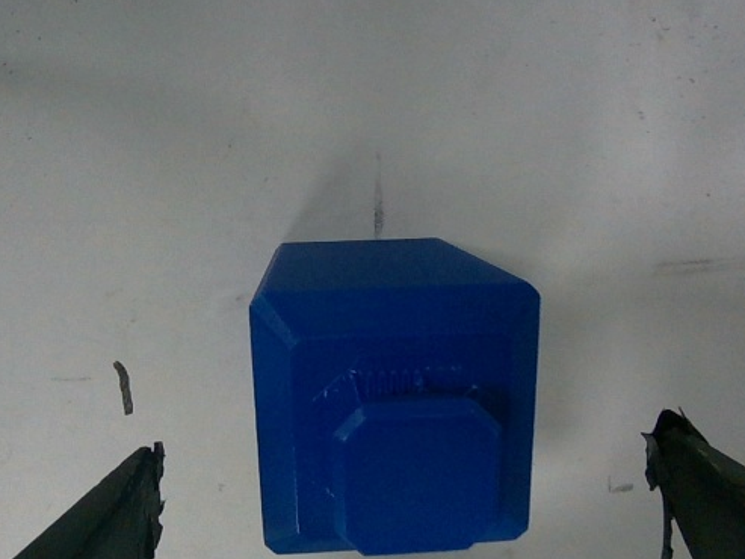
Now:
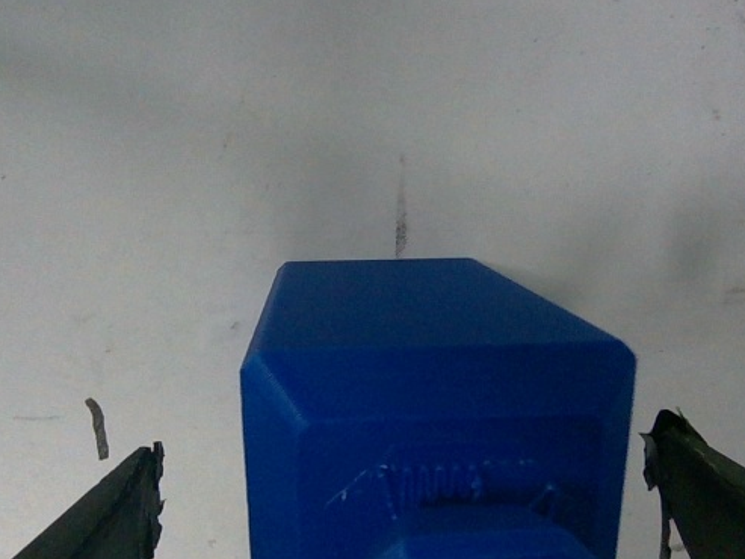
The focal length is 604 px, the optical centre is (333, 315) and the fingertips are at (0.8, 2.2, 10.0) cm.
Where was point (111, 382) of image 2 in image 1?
[135, 348]
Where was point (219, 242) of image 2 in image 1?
[225, 227]
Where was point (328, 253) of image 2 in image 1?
[317, 235]
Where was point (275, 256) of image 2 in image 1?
[272, 238]
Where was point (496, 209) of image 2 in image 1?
[458, 197]
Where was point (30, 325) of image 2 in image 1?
[67, 300]
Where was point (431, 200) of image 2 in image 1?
[403, 190]
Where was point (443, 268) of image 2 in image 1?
[412, 244]
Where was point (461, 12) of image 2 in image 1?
[424, 32]
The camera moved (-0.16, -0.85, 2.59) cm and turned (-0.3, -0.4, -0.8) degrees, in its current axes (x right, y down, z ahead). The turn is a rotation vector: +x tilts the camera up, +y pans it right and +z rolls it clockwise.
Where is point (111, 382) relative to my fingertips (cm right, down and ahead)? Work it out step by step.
Match in image 1: (135, 348)
Lens distortion: small
Corrected for the turn = (135, 348) rotated by (0.3, 0.4, 0.8) degrees = (139, 342)
Shift in y = 342 - 382 = -40 px
Pixels from centre = 342 - 315 = 27 px
Depth = (focal length * move down - pixels from centre * move ahead) / shift = (604 * (-0.85) - 27 * 2.59) / (-40) = (-513.4 - 69.93) / (-40) = -583.33 / (-40) = 14.6 cm
Right of the camera = (x - centre x) * depth / focal length = (111 - 333) * 14.6 / 604 = -5.4 cm
Down from the camera = (y - centre y) * depth / focal length = (382 - 315) * 14.6 / 604 = 1.6 cm
Offset = (right, down, depth) - fingertips = (-5.4, 1.6, 14.6) - (0.8, 2.2, 10.0) = (-6.2, -0.6, 4.6) cm
Between the fingers? no
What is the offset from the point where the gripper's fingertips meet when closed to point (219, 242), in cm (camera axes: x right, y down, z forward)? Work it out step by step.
Match in image 1: (225, 227)
Lens distortion: small
Corrected for the turn = (225, 227) rotated by (0.3, 0.4, 0.8) degrees = (231, 222)
Shift in y = 222 - 242 = -20 px
Pixels from centre = 222 - 315 = -93 px
Depth = (focal length * move down - pixels from centre * move ahead) / shift = (604 * (-0.85) - (-93) * 2.59) / (-20) = (-513.4 - (-240.87)) / (-20) = -272.53 / (-20) = 13.6 cm
Right of the camera = (x - centre x) * depth / focal length = (219 - 333) * 13.6 / 604 = -2.6 cm
Down from the camera = (y - centre y) * depth / focal length = (242 - 315) * 13.6 / 604 = -1.6 cm
Offset = (right, down, depth) - fingertips = (-2.6, -1.6, 13.6) - (0.8, 2.2, 10.0) = (-3.4, -3.8, 3.6) cm
Between the fingers? no
